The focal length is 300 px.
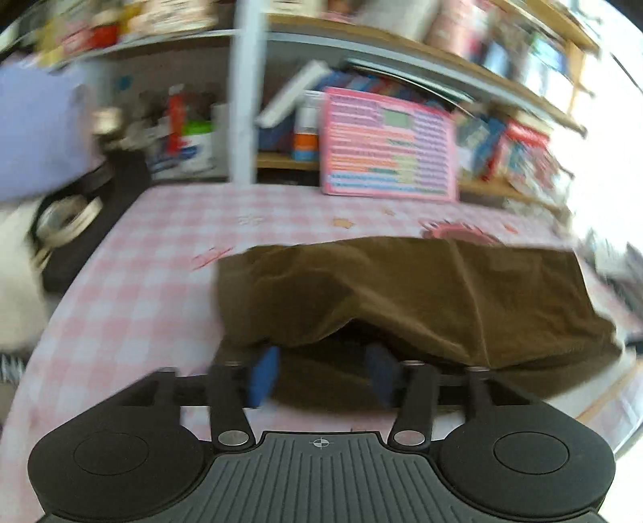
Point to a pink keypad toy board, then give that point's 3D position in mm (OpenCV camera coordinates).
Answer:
(388, 145), at (129, -261, 545)

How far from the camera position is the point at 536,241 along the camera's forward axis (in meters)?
0.537

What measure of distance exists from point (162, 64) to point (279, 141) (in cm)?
44.1

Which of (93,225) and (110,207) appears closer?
(93,225)

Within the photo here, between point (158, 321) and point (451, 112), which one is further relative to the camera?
point (451, 112)

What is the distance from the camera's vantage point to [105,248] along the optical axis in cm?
33.6

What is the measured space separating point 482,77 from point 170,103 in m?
0.675

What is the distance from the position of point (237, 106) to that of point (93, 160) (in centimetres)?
26.1

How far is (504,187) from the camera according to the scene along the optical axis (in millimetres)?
710

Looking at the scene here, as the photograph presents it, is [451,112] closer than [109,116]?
No

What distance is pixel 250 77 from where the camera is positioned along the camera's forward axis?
42.1 centimetres

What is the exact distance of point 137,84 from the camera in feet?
1.895

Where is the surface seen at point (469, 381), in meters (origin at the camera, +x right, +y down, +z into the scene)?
(0.047, 0.033, 0.083)

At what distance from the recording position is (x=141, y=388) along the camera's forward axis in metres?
0.078

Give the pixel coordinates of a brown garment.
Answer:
(402,290)

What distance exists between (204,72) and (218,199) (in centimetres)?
44.1

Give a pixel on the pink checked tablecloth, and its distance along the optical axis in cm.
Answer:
(140, 281), 29.8 cm

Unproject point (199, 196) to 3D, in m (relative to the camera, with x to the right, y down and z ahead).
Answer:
(-0.214, -0.141, 0.482)

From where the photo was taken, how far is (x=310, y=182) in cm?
60.4

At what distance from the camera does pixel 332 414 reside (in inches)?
8.24
